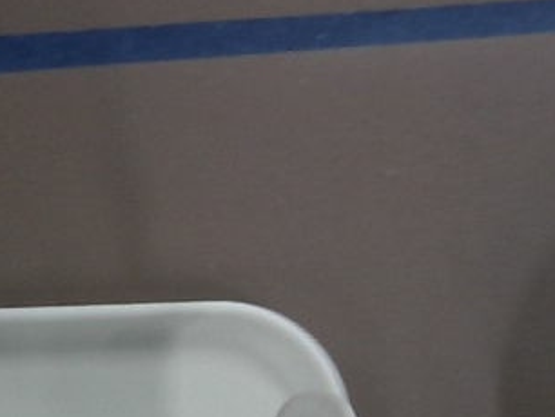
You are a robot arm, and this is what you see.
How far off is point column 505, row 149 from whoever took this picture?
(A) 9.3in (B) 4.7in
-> (A) 9.3in
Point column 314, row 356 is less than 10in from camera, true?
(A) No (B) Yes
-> (B) Yes
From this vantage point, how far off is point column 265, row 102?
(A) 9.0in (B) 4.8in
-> (A) 9.0in
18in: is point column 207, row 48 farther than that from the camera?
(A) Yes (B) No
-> (B) No
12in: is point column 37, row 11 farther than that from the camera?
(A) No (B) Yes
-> (A) No
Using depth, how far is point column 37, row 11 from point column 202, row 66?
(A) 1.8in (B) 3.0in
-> (A) 1.8in
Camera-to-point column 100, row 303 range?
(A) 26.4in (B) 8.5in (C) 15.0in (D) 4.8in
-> (B) 8.5in
